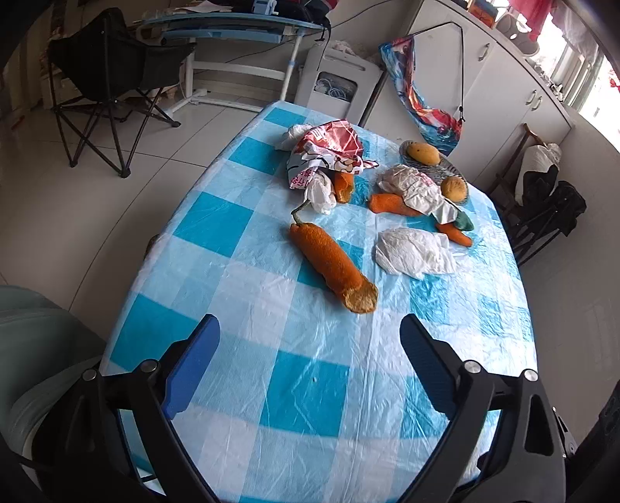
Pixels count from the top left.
* **the crumpled white tissue seen at (413, 251) camera distance:** 22.3 cm
* **the long orange peel seen at (333, 266) camera distance:** 18.3 cm
* **the white wrapper seen at (415, 187) camera distance:** 26.2 cm
* **the spot at (404, 214) camera distance:** 27.0 cm
